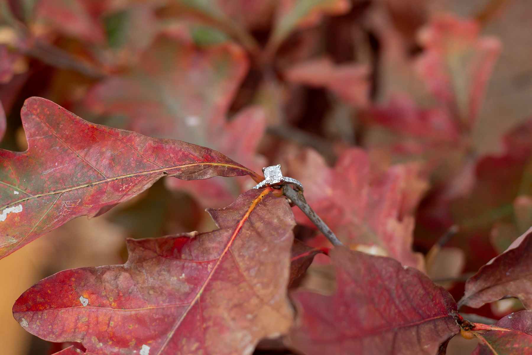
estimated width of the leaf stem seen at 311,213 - 3 millimetres
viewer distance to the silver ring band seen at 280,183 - 170 millimetres
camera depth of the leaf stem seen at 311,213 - 170 millimetres
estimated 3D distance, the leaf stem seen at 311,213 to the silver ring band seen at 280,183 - 15 millimetres
